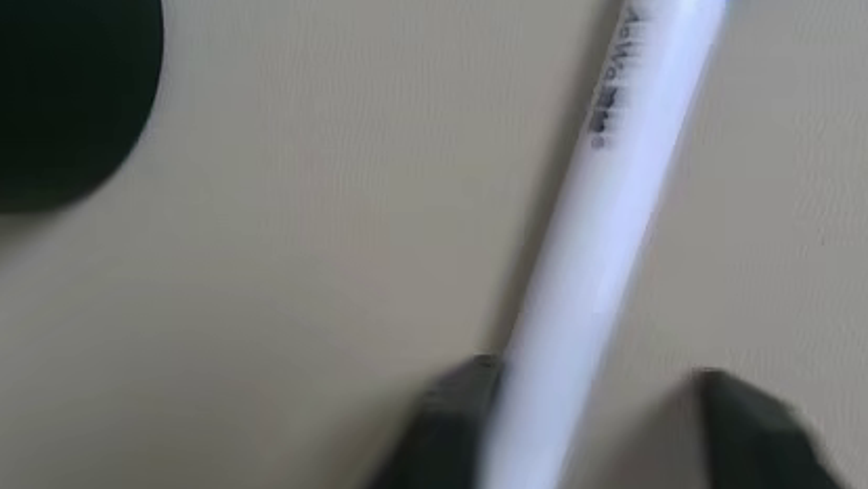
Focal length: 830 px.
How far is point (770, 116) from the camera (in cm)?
13.0
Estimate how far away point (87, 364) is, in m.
0.16
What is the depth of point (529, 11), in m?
0.14
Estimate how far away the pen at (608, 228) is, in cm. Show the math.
Real span: about 1.4 cm
Endpoints: (555, 211), (642, 240)
Span in the image = sqrt((642 - 555)^2 + (240 - 211)^2) = 92 px
Depth = focal length * real span / span in the image = 830 * 1.4 / 92 = 12.6 cm
